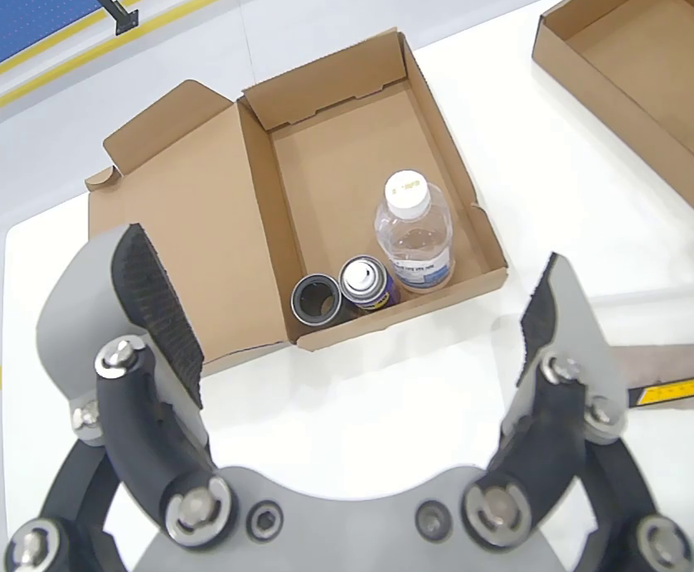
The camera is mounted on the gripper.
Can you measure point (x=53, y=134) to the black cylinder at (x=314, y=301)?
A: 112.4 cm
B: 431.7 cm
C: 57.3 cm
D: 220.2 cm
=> D
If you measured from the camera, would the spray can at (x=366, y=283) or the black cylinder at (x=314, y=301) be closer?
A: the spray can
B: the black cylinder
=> A
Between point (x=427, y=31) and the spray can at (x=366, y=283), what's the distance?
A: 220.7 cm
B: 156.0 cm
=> B
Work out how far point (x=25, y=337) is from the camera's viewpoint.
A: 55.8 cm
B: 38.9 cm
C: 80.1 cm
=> A
